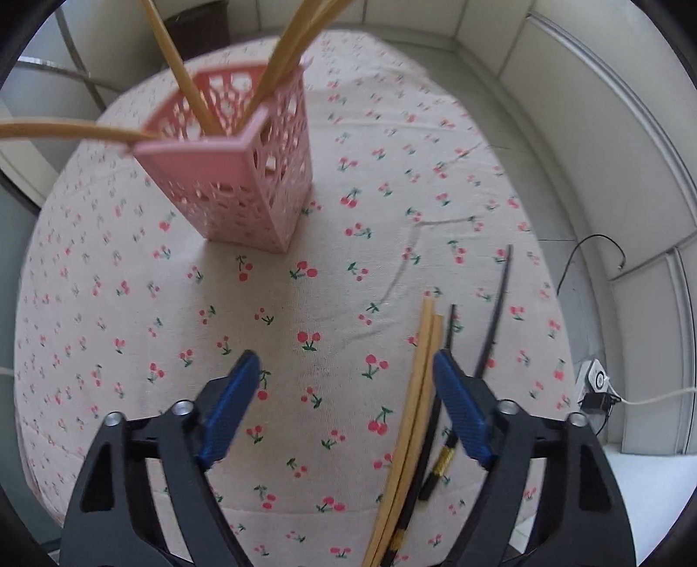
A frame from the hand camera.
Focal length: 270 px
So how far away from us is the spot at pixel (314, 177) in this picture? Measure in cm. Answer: roughly 19.8 cm
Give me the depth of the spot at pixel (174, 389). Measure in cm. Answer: roughly 14.4 cm
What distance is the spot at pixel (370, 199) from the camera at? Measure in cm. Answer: roughly 19.4 cm
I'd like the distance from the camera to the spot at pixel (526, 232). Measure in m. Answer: roughly 0.198 m
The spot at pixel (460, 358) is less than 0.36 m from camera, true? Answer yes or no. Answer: yes
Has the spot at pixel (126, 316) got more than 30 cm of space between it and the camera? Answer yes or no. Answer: no
